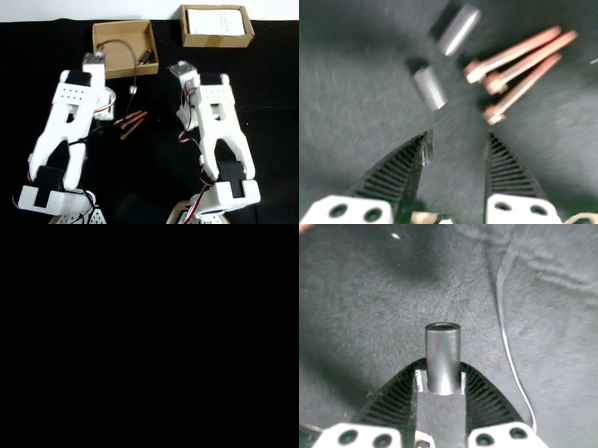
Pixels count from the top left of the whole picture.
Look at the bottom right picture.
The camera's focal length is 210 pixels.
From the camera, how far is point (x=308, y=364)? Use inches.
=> 7.9 inches.
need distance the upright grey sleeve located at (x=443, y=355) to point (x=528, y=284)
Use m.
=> 0.097 metres.
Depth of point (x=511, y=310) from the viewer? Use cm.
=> 17.2 centimetres.
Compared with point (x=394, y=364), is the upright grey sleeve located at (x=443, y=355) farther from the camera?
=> Nope.
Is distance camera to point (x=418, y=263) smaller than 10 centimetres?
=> Nope.
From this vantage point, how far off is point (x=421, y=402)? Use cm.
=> 21.9 centimetres.
